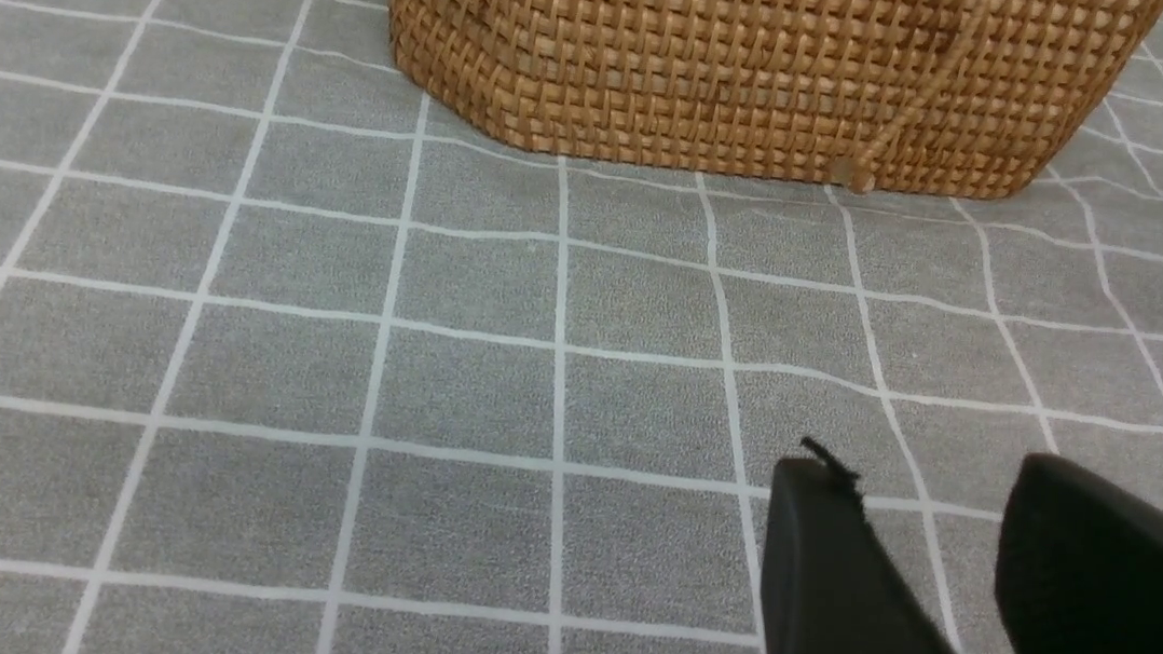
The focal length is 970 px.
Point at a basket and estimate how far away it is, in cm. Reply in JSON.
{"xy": [864, 36], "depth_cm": 30.6}
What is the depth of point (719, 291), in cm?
30.2
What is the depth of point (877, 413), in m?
0.280
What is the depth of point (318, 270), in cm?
27.8
